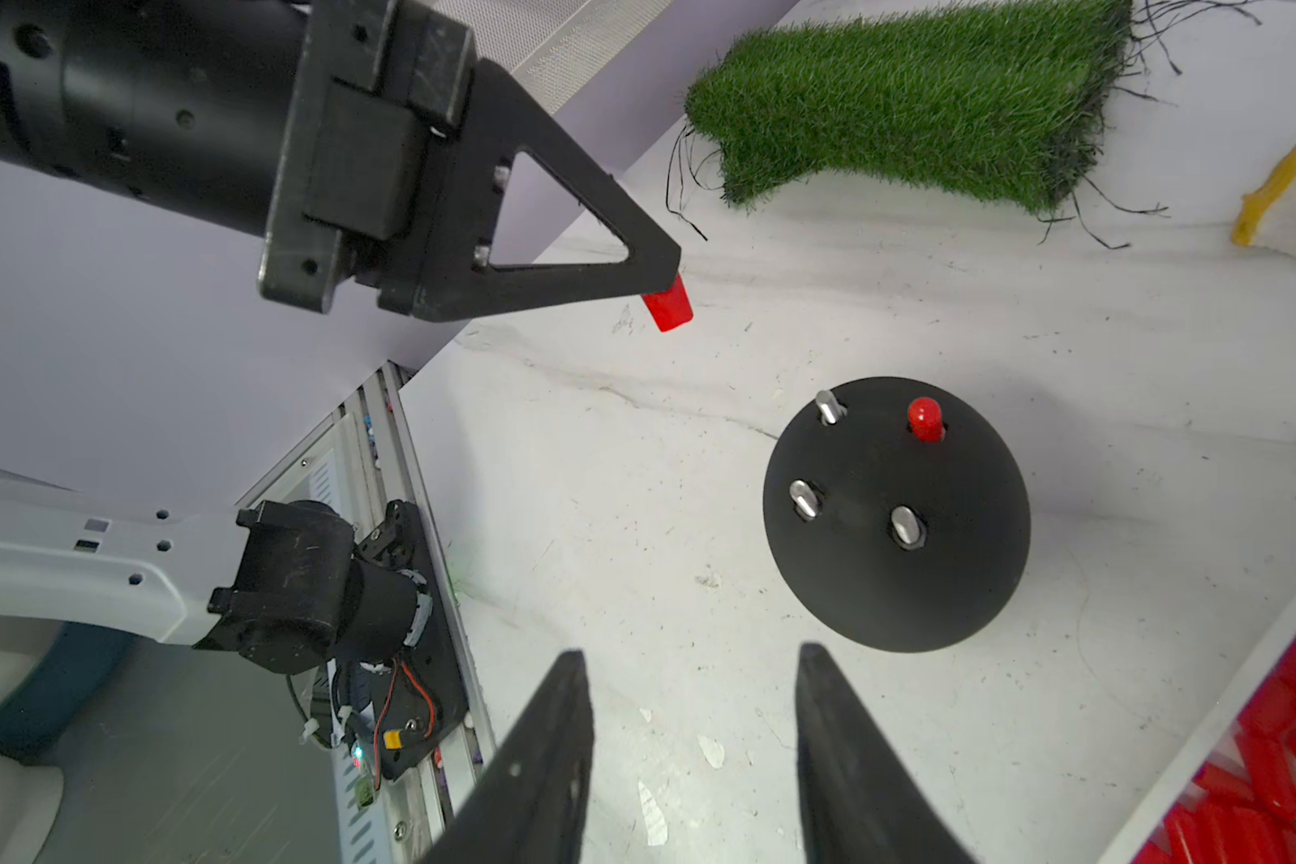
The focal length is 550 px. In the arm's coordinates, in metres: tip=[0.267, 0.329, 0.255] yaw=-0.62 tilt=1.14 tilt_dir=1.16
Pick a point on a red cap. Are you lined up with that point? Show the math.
Red cap: pixel (669, 307)
Where the gripper would land, going straight down: (882, 757)
Error right in the picture ≈ -0.021 m
Error up in the picture ≈ 0.113 m
Picture right, in the arm's axes = (cos(yaw), sin(yaw)) = (cos(-0.62), sin(-0.62)) = (0.814, -0.581)
Picture up, in the arm's axes = (-sin(yaw), cos(yaw)) = (0.581, 0.814)
Move = error right · picture right + error up · picture up = -0.021 · (0.814, -0.581) + 0.113 · (0.581, 0.814) = (0.049, 0.104) m
Goal = tip + move = (0.267, 0.329) + (0.049, 0.104) = (0.316, 0.433) m
Distance to move = √(0.049² + 0.104²) = 0.115 m
Lined up (within 0.02 m)? 0.115 ≥ 0.02, so no
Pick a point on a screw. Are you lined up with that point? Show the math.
Screw: pixel (804, 496)
Where the gripper would land, going straight down: (882, 757)
Error right in the picture ≈ 0.001 m
Error up in the picture ≈ 0.079 m
Picture right, in the arm's axes = (cos(yaw), sin(yaw)) = (cos(-0.62), sin(-0.62)) = (0.814, -0.581)
Picture up, in the arm's axes = (-sin(yaw), cos(yaw)) = (0.581, 0.814)
Move = error right · picture right + error up · picture up = 0.001 · (0.814, -0.581) + 0.079 · (0.581, 0.814) = (0.047, 0.064) m
Goal = tip + move = (0.267, 0.329) + (0.047, 0.064) = (0.314, 0.393) m
Distance to move = √(0.047² + 0.064²) = 0.079 m
Lined up (within 0.02 m)? 0.079 ≥ 0.02, so no
